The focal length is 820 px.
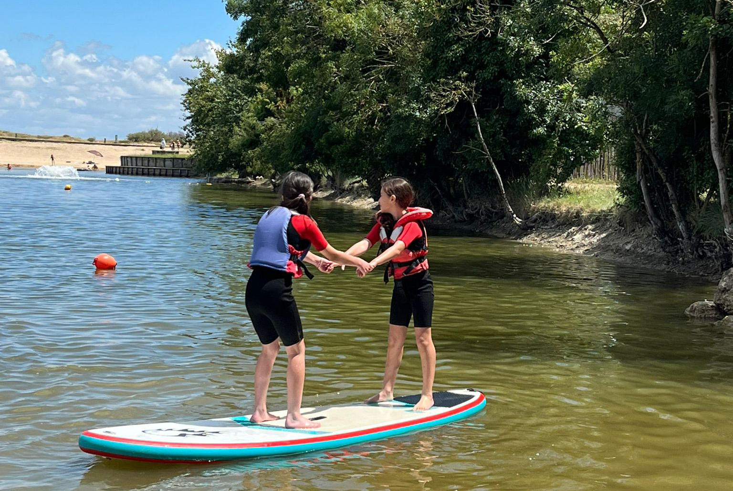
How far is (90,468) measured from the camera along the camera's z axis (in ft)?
20.5

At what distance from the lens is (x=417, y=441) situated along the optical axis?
277 inches

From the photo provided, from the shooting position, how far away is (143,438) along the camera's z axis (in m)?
6.20

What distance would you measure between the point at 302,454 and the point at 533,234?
2042 centimetres

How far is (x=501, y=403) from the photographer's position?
820 cm

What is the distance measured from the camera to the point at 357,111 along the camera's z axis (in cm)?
3381

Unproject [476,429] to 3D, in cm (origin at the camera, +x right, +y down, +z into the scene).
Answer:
(99, 166, 736)

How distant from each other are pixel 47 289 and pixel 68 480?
913 cm

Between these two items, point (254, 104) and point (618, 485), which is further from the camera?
point (254, 104)

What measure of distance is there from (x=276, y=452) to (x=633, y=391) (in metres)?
4.13

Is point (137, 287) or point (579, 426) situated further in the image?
point (137, 287)

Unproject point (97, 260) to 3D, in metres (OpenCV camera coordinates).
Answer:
(-5.65, 0.31, 17.12)

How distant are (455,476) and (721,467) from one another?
217 centimetres

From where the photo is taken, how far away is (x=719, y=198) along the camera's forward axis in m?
15.8

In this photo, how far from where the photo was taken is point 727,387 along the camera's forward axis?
29.0 feet

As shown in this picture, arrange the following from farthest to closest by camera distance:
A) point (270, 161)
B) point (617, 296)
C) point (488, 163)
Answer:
1. point (270, 161)
2. point (488, 163)
3. point (617, 296)

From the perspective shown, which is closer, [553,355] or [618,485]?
[618,485]

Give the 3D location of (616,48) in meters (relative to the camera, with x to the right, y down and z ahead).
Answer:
(5.45, -4.28, 17.78)

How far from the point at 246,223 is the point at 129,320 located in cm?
1920

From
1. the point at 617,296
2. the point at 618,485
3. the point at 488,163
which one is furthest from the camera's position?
the point at 488,163

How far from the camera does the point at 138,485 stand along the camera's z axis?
5.92 metres

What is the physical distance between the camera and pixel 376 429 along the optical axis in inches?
274

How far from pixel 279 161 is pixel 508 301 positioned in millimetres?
34750
